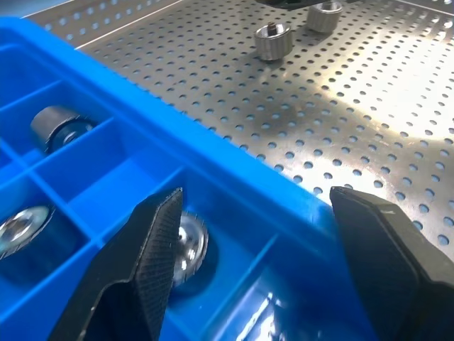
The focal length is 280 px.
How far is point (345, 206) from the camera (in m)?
0.092
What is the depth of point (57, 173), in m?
0.146
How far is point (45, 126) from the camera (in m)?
0.156
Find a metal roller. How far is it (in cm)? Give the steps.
Location: (273, 37)
Opposite edges: (255, 43), (292, 39)
Apparent size = sqrt((292 - 255)^2 + (43 - 39)^2) = 37 px
Physical size: about 3.5 cm
Depth = focal length * physical size / apparent size = 280 * 3.5 / 37 = 26.5 cm
